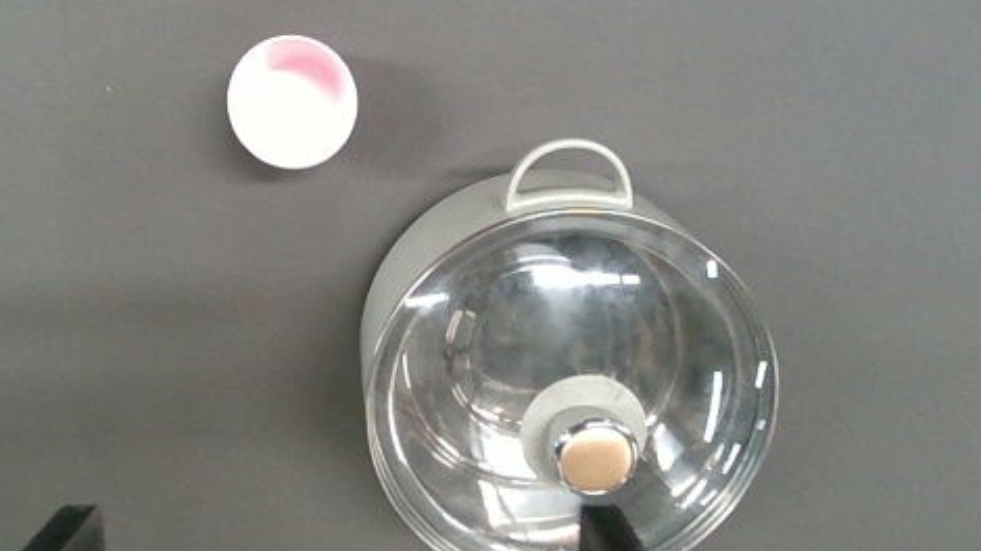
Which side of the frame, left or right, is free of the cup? Right.
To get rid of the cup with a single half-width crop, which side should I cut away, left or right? Left.
